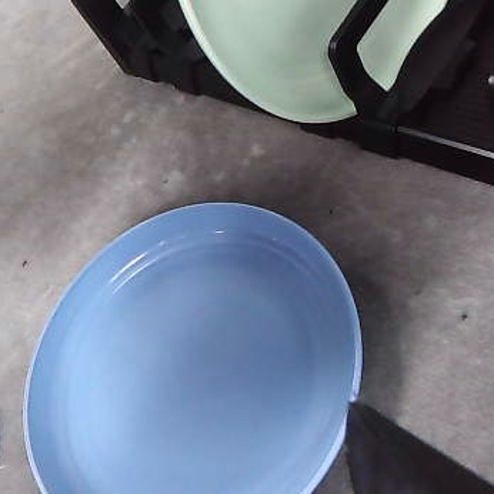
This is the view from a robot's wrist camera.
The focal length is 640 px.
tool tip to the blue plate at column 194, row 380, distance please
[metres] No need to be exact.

I'd put it at 0.24 metres.

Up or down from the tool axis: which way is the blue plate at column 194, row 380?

It's down in the gripper's frame.

